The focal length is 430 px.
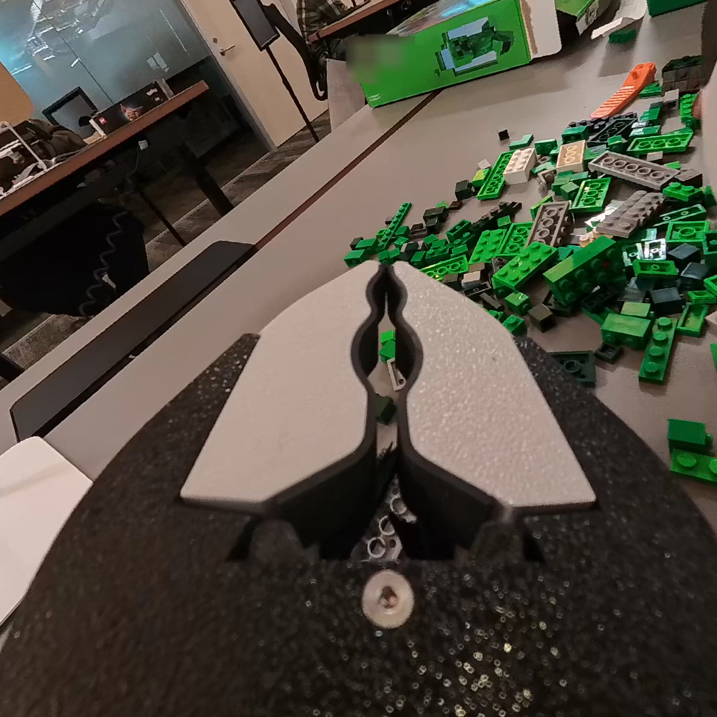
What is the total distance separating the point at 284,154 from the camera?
3.730 meters

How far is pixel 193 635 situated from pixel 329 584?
1.5cm

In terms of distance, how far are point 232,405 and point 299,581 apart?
0.036 m

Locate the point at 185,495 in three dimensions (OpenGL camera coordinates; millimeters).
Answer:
(-25, -19, -70)

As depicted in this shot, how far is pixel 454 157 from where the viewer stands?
37.2 cm

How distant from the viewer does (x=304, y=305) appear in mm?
106

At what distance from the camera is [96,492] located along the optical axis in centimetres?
7.1

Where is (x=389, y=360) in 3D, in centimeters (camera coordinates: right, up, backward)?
(1.7, 0.2, -22.4)

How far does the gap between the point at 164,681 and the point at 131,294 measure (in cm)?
53.6

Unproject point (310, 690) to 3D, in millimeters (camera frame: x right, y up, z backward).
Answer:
(-4, -32, -49)

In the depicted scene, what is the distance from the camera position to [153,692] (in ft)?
0.162

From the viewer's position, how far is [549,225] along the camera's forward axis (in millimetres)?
231

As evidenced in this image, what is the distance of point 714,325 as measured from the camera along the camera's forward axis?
0.520 ft

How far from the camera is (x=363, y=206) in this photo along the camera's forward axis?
1.281 feet

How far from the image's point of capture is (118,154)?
144.3 centimetres
